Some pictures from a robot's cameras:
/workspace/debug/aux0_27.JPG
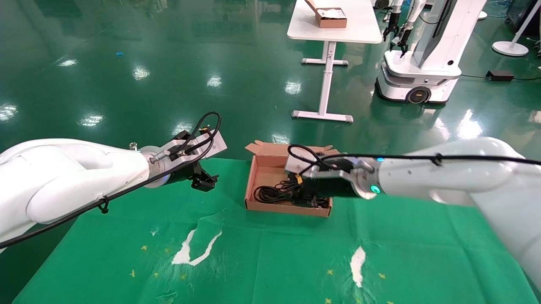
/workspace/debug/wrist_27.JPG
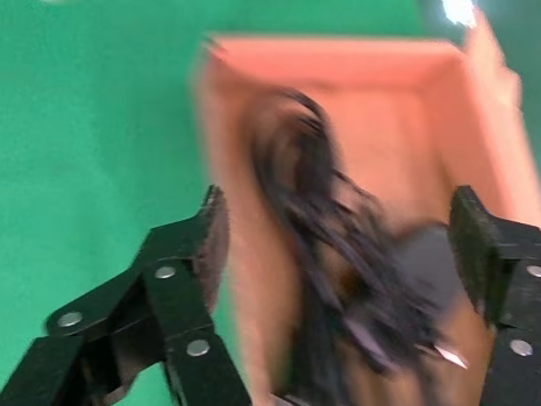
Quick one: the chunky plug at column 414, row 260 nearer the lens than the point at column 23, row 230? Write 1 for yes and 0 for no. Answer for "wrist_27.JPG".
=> 0
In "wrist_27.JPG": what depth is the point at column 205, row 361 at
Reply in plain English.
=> That's 9 centimeters.
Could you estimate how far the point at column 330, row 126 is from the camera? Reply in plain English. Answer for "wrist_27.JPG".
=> Maybe 35 centimeters.
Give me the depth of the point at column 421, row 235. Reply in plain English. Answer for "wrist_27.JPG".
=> Estimated at 36 centimeters.
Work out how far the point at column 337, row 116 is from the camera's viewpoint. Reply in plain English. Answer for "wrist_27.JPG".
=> Depth: 37 centimeters.
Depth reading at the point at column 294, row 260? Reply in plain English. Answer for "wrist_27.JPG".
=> The depth is 33 centimeters.
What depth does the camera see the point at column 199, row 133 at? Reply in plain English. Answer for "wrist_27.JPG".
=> About 33 centimeters from the camera.
